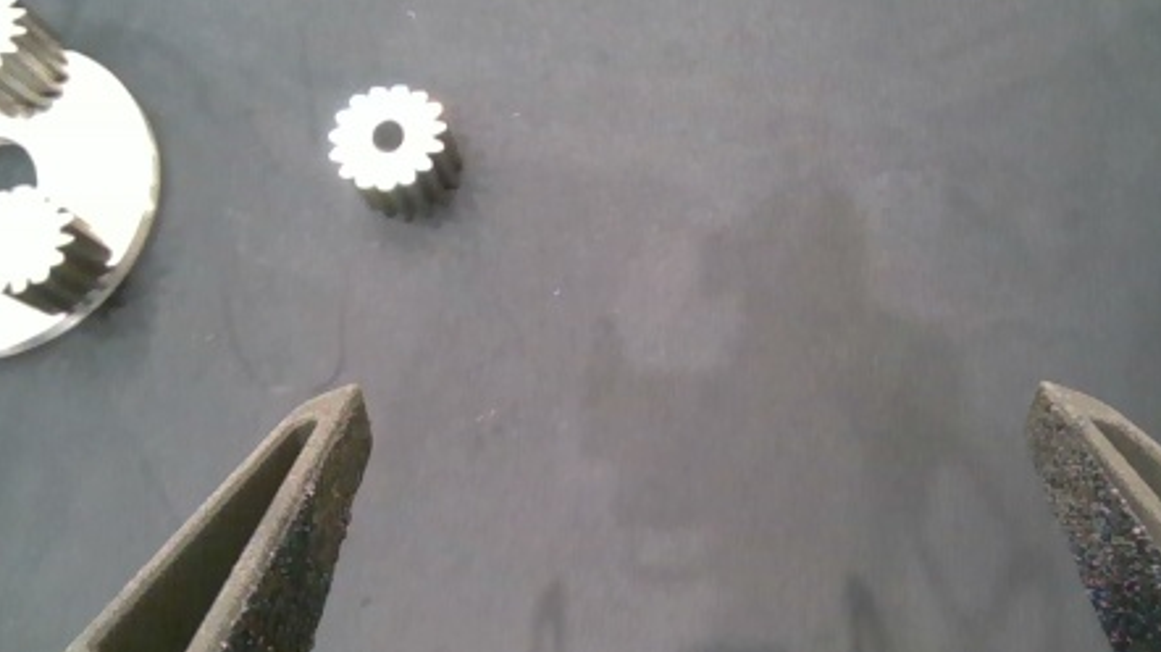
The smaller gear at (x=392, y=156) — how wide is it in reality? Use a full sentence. The real-world width of the smaller gear at (x=392, y=156) is close to 0.047 m.
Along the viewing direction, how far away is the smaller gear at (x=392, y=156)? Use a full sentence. The estimated depth of the smaller gear at (x=392, y=156) from the camera is 0.311 m.
